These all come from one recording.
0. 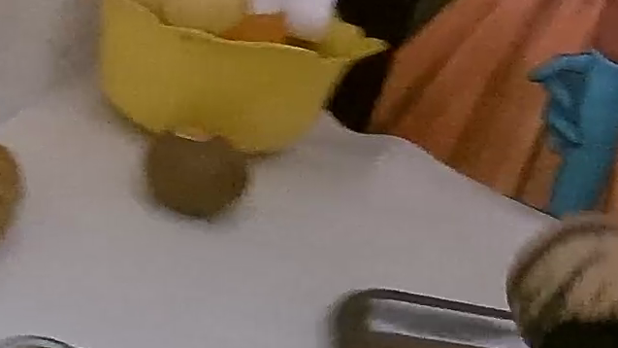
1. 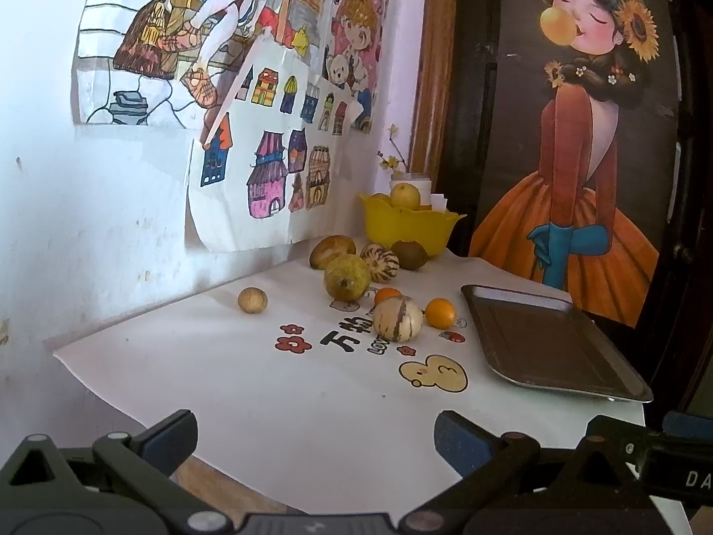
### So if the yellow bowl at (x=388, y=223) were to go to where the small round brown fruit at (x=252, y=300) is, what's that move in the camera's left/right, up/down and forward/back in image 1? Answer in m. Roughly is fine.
0.19m to the left; 0.16m down; 0.30m back.

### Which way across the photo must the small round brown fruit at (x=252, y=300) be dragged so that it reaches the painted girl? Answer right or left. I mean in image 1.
Right.

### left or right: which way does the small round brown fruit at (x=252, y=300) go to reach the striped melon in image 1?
Right.

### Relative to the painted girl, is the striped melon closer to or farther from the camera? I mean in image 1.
Closer.

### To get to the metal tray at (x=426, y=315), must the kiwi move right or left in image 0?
Right.

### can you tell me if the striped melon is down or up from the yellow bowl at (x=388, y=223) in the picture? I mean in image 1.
Down.

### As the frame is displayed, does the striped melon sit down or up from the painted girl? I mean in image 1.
Down.

